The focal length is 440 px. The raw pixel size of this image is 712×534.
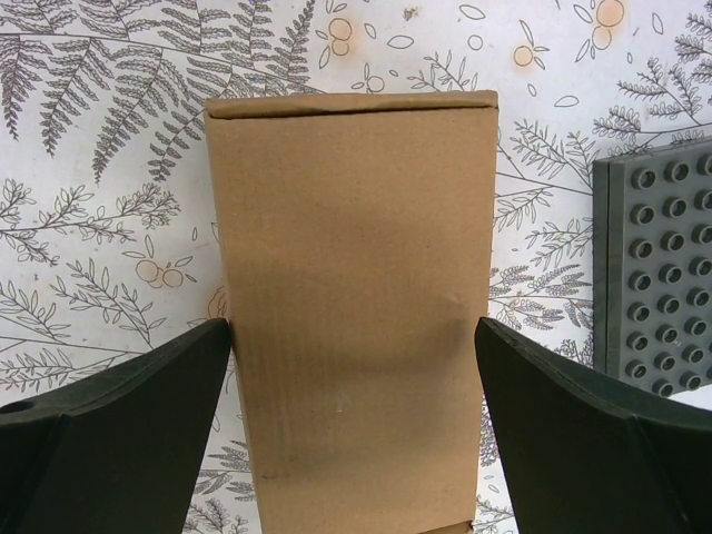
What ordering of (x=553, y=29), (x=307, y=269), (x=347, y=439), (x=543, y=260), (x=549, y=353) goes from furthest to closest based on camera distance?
(x=543, y=260) > (x=553, y=29) > (x=347, y=439) > (x=307, y=269) > (x=549, y=353)

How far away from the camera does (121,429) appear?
81 millimetres

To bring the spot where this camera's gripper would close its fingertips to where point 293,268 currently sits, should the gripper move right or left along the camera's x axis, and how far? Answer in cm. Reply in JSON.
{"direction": "left", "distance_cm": 1.9}

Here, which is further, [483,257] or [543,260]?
[543,260]

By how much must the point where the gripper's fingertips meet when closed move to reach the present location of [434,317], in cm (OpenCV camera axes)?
(2.9, -0.3, 0.5)

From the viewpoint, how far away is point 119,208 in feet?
0.570

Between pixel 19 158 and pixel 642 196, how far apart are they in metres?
0.254

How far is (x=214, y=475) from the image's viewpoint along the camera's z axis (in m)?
0.218

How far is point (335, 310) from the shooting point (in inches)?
5.71

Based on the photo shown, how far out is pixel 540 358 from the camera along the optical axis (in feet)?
0.342

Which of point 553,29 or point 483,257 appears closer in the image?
point 483,257

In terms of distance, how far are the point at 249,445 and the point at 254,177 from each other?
0.096 metres

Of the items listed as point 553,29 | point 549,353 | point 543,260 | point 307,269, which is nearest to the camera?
point 549,353

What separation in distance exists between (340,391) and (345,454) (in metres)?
0.028

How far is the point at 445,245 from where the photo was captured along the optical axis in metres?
0.148

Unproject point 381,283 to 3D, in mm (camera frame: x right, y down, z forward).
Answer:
(8, 4, 146)

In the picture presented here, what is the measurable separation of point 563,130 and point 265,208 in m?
0.145

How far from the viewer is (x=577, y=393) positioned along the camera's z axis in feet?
0.273

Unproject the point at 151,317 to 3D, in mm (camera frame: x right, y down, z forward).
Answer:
(-89, 20, 189)

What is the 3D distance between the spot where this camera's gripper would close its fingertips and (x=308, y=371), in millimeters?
21

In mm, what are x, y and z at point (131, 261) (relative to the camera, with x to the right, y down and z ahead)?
(-93, -4, 181)

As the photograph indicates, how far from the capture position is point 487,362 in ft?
0.447

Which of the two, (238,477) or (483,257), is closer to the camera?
(483,257)

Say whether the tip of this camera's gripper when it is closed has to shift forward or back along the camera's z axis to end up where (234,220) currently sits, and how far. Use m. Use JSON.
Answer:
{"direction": "back", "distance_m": 0.019}

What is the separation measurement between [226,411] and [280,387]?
0.242 ft

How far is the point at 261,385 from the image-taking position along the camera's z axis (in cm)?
14.9

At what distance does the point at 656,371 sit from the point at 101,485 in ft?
0.810
